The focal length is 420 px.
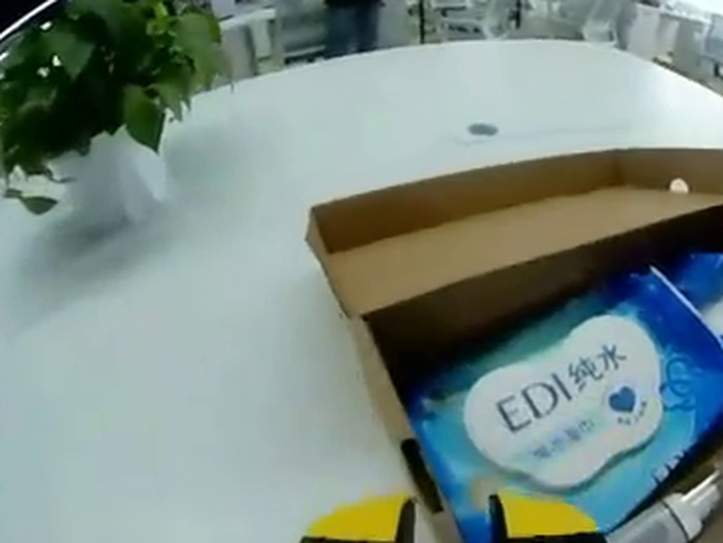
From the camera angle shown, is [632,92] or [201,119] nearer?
[632,92]

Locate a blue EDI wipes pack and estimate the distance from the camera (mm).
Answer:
(587, 413), 170 mm

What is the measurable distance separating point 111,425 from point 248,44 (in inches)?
122.70

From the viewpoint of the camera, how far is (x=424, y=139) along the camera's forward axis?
50.1 cm

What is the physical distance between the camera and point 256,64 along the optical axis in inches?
115.02

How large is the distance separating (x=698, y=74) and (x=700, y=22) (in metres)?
0.619

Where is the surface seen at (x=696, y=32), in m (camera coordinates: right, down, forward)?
(3.300, -2.725, 2.832)

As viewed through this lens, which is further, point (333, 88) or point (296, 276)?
point (333, 88)

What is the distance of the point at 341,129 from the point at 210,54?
0.213m

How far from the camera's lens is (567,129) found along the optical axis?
1.603 ft

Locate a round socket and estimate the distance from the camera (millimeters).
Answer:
(484, 131), 501 millimeters

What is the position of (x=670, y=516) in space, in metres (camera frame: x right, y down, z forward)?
(0.136, 0.112, 0.127)

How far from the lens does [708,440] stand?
0.145 m

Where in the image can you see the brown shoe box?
(397, 284)

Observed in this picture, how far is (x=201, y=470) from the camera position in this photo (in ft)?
0.738

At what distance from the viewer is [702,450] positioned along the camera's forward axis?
147mm

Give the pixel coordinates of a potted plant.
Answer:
(82,76)

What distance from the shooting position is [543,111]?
543mm

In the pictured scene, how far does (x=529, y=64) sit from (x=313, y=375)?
0.797m

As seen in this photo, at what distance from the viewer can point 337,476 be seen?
21.1cm

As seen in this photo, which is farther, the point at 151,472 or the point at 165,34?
the point at 165,34
